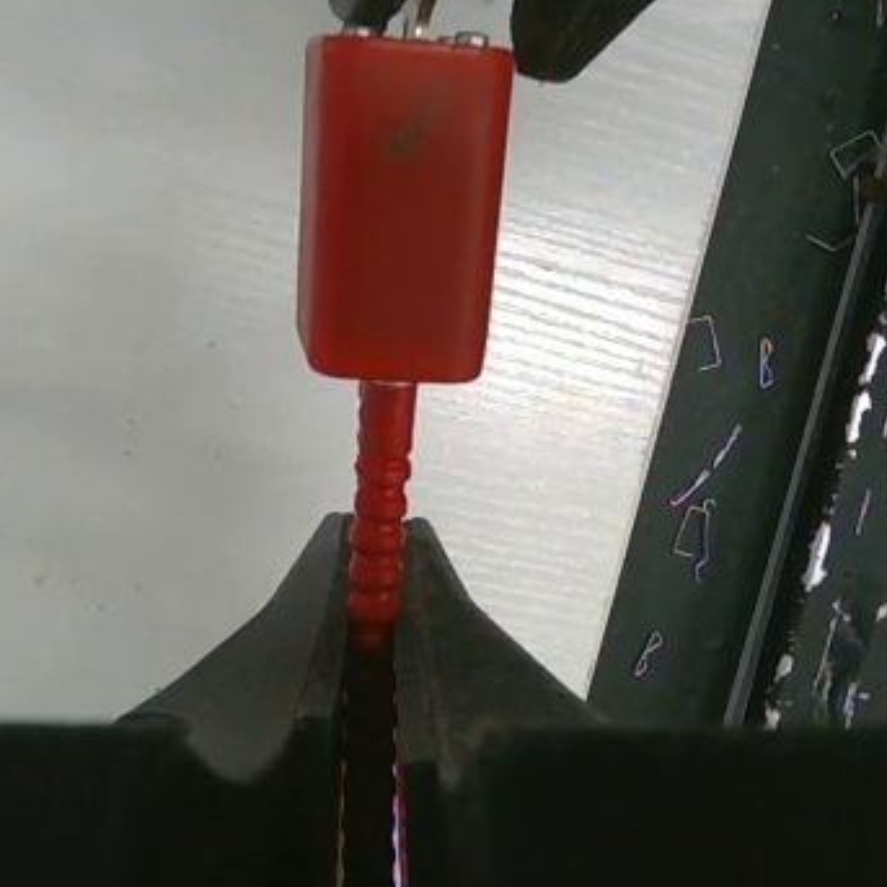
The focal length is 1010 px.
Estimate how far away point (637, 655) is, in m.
0.26
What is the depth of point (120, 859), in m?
0.03
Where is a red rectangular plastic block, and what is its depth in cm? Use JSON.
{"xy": [404, 115], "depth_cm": 8.6}
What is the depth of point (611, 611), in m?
0.26
